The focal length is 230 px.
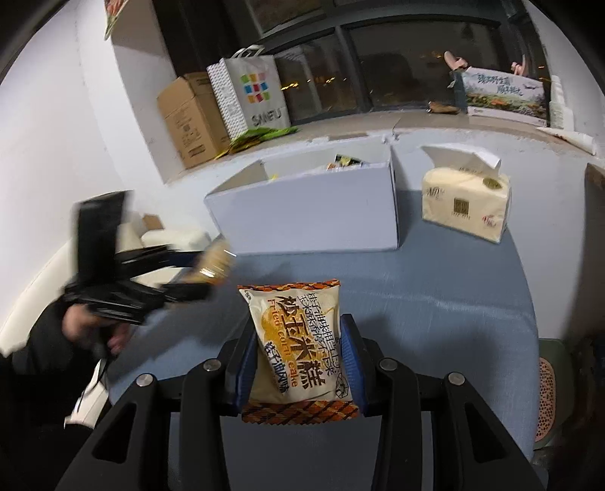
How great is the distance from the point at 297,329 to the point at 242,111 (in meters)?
0.925

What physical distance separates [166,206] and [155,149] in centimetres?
28.5

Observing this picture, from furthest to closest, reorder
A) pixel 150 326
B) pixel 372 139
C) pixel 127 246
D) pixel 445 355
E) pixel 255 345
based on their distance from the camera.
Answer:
pixel 127 246
pixel 372 139
pixel 150 326
pixel 445 355
pixel 255 345

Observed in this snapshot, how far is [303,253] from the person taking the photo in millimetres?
353

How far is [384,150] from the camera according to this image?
0.390 m

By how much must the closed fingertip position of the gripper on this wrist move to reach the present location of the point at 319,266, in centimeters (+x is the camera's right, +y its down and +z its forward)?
(2.8, -3.0, 19.0)

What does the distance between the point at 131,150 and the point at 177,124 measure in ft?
0.980

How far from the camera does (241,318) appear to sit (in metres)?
0.281

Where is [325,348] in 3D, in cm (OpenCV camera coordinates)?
(1.2, 3.8, 9.6)

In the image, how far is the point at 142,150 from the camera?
773 mm

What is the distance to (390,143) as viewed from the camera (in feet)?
1.264

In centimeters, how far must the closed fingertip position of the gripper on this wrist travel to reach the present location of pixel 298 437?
11.0

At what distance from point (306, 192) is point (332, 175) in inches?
1.69

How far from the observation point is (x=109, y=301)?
0.444ft

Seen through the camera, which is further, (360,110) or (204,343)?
(360,110)

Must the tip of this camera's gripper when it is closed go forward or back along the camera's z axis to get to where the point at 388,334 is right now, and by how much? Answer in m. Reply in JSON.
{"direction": "forward", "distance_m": 0.076}

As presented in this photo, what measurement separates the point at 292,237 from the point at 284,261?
0.127 ft

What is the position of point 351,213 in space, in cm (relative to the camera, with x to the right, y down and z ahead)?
(6.8, -6.1, 28.6)

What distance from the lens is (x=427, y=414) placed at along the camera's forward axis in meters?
0.132

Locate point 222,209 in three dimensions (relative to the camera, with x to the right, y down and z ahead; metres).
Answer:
(-0.121, -0.083, 0.353)

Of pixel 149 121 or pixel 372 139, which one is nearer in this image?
pixel 372 139

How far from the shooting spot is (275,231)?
0.348m

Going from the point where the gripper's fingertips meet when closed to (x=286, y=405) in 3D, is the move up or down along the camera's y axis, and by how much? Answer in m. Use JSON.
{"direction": "down", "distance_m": 0.024}

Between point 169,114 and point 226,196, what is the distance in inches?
31.42

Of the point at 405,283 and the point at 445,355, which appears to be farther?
the point at 405,283

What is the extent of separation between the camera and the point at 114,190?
1067mm

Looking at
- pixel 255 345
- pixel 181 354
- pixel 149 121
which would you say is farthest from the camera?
pixel 149 121
